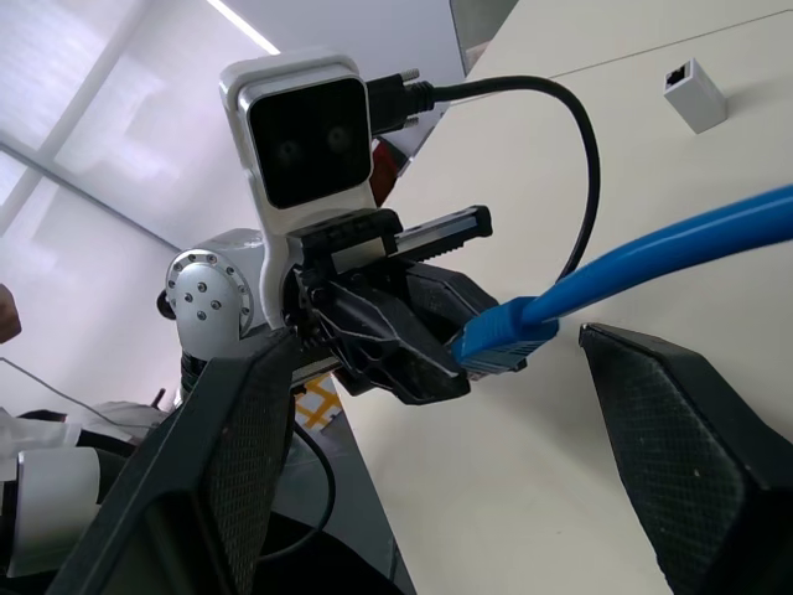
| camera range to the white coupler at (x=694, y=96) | 0.26 m |
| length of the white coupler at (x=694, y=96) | 0.04 m |
